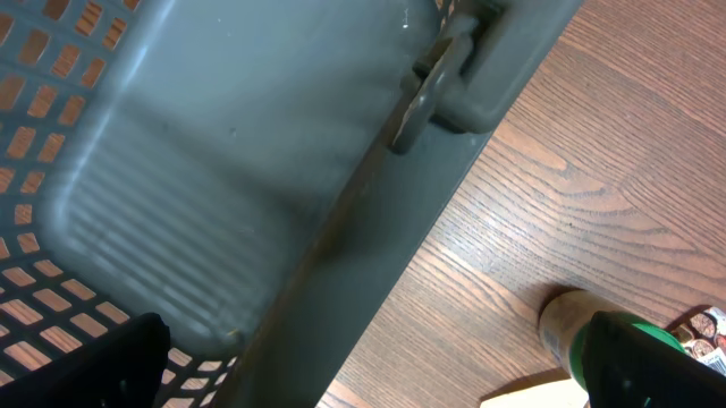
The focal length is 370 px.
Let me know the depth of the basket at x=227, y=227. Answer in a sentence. The distance between the lens and the basket at x=227, y=227 is 32.1 centimeters.
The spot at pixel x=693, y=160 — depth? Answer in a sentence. The camera sees the spot at pixel x=693, y=160 at a depth of 31.1 centimeters.
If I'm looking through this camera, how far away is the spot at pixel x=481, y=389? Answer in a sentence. The spot at pixel x=481, y=389 sits 33.6 centimeters from the camera.
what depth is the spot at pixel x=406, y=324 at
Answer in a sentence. The distance from the camera to the spot at pixel x=406, y=324 is 34.0 centimeters.
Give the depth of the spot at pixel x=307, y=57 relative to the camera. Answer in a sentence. From the lens, the spot at pixel x=307, y=57 is about 30.6 centimeters away.
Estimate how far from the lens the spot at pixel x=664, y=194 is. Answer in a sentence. The picture puts the spot at pixel x=664, y=194 at a depth of 31.4 centimeters.
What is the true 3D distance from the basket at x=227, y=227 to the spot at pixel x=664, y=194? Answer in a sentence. The basket at x=227, y=227 and the spot at pixel x=664, y=194 sit about 37.9 centimeters from each other.
